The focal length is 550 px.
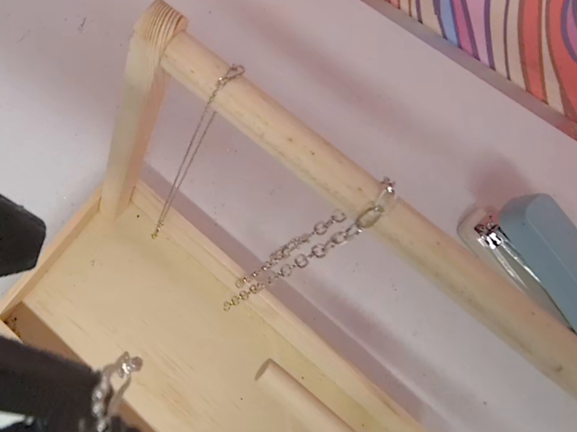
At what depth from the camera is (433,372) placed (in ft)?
1.678

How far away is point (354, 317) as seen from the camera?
1.639ft

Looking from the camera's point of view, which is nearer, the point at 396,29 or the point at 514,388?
the point at 514,388

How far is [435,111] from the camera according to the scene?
1.931 feet

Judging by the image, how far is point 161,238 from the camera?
0.451 m

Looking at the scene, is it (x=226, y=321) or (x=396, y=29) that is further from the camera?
(x=396, y=29)

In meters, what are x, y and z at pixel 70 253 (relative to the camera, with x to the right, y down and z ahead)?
(-0.173, 0.030, 0.419)

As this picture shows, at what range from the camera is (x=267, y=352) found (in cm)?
46.1

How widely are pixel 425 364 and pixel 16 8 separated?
456 millimetres

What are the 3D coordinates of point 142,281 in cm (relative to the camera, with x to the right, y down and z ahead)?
(-11.7, 5.0, 43.6)

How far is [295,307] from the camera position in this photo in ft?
1.582

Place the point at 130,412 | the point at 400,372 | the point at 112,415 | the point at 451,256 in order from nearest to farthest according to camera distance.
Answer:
the point at 112,415 → the point at 451,256 → the point at 130,412 → the point at 400,372

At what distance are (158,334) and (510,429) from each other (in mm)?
281

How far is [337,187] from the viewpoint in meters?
0.240

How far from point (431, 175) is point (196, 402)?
0.289 metres

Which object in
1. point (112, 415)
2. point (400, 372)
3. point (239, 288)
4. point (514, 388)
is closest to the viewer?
point (112, 415)

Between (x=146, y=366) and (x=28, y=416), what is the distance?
33.0 centimetres

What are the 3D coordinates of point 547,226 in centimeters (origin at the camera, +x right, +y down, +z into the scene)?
(18.6, 0.3, 50.9)

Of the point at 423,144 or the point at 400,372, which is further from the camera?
the point at 423,144

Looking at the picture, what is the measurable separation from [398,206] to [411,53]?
1.287 feet

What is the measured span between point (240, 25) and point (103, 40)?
0.451ft

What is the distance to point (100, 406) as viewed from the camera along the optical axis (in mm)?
121

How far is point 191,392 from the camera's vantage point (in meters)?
0.429
